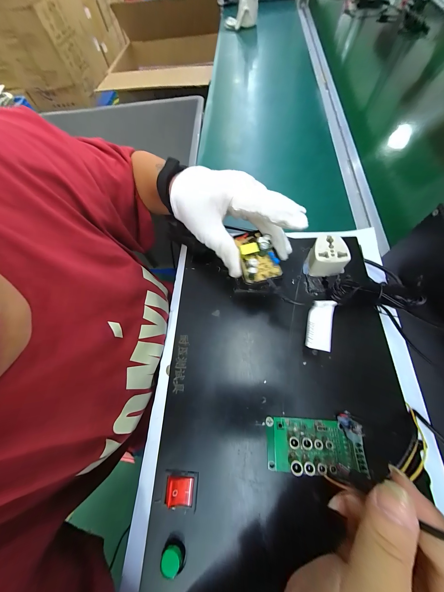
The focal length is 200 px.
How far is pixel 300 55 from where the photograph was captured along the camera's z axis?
60.7cm

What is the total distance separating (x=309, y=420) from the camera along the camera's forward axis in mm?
186

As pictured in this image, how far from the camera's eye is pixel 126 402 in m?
0.215

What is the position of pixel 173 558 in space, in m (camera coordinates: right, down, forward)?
(-0.038, 0.201, 0.154)

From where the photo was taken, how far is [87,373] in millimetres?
191

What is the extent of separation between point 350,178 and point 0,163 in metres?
0.496

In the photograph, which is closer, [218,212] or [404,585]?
[404,585]

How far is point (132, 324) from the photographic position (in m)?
0.235

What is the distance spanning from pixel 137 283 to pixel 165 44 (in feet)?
5.765

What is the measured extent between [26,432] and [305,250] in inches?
12.68

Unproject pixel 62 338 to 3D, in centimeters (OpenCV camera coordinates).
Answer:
(-14.0, 3.7, 17.7)

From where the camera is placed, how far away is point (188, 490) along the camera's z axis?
0.574ft

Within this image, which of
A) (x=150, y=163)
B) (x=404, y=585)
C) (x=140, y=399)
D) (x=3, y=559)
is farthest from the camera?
(x=150, y=163)

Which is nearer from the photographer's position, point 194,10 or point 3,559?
point 3,559

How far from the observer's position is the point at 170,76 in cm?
92.9

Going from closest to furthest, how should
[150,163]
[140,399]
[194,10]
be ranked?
1. [140,399]
2. [150,163]
3. [194,10]

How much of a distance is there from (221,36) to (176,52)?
67.8 centimetres

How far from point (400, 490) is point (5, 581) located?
0.242m

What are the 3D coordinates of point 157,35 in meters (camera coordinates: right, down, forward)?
(-0.368, -1.480, 1.145)

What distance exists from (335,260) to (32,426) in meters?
0.304

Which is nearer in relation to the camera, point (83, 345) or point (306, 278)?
point (83, 345)

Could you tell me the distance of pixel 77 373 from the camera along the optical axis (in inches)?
7.23

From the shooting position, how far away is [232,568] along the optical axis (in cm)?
15.2
